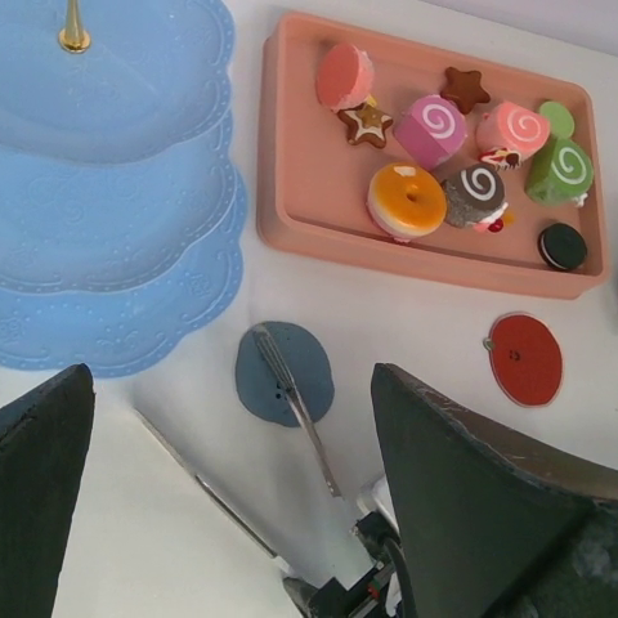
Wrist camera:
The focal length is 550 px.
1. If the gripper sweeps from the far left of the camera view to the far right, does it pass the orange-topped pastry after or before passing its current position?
after
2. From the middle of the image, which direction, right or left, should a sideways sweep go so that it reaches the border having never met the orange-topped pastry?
left
